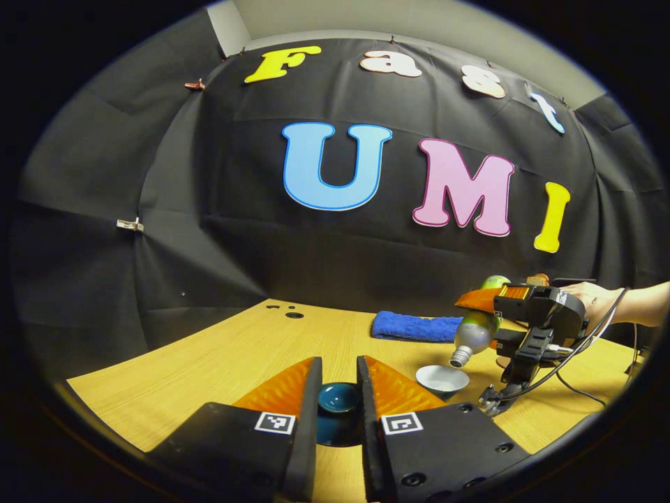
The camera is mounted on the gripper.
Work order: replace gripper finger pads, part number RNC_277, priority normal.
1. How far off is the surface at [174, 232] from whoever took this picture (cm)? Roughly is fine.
About 57 centimetres
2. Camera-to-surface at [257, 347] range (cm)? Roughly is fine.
About 40 centimetres
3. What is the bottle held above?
The bottle is held above a small white bowl.
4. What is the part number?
The part number is RNC_277.
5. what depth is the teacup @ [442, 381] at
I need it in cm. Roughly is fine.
About 24 centimetres
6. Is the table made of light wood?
Yes, the table has a light wood surface.
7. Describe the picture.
Two grippers with orange fingers work at a wooden table with a bottle, small dishes and a blue cloth, in front of a black backdrop with colourful letters.
